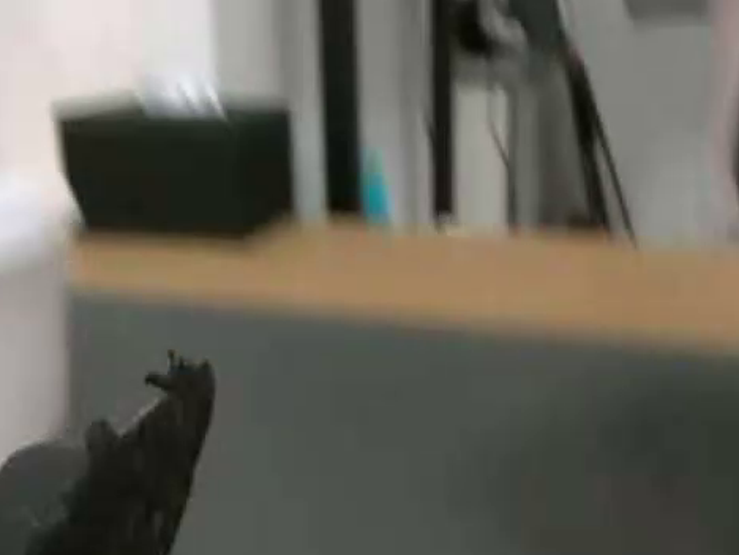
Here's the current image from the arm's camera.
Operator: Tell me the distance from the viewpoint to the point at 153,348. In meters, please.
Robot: roughly 0.576 m
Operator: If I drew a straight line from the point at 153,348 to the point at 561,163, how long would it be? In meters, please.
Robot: roughly 2.561 m
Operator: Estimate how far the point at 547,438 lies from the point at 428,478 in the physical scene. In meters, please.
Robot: roughly 0.074 m
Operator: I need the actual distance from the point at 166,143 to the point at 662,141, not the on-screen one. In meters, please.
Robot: roughly 2.509 m
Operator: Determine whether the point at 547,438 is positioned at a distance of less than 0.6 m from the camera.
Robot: yes
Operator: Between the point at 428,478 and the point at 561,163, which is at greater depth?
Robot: the point at 561,163
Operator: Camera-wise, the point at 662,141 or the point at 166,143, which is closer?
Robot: the point at 166,143
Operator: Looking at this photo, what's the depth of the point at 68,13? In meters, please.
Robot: roughly 0.961 m
